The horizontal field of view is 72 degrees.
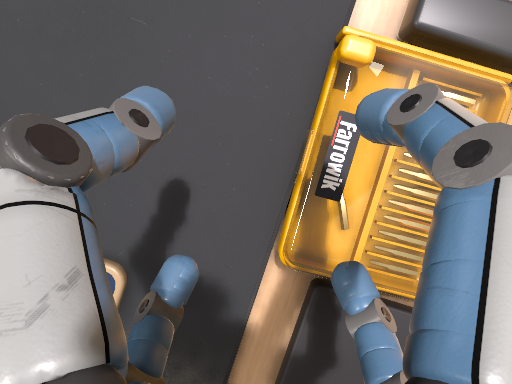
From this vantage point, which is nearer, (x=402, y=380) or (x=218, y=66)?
(x=402, y=380)

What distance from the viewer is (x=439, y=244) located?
0.054 meters

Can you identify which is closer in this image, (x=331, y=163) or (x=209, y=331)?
(x=331, y=163)

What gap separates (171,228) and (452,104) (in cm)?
16.3

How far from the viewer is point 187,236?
0.670 feet

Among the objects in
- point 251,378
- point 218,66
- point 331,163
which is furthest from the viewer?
point 251,378

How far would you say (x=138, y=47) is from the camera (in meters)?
0.191

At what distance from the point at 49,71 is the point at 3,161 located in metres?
0.169

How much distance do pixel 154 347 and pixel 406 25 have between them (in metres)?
0.187

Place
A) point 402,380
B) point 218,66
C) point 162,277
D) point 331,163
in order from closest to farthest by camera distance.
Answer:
1. point 402,380
2. point 162,277
3. point 331,163
4. point 218,66

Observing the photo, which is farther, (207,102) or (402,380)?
(207,102)

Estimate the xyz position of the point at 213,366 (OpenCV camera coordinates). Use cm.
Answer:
(-2.6, 10.7, 21.4)

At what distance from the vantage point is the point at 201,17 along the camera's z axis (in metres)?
0.189

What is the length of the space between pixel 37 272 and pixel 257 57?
17.0cm

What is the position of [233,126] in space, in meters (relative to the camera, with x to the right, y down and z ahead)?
(-0.013, -0.037, 0.196)

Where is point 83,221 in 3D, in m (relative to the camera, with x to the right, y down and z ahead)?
(-0.027, 0.005, 0.056)

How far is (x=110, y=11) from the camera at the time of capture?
0.621ft

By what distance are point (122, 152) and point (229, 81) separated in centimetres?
12.8

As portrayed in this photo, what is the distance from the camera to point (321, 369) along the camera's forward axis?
7.99 inches

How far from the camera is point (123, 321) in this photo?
0.693 ft

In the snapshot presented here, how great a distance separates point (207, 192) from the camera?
20.1 cm

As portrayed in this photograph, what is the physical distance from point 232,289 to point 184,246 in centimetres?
3.8

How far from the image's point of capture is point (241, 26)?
0.622 feet
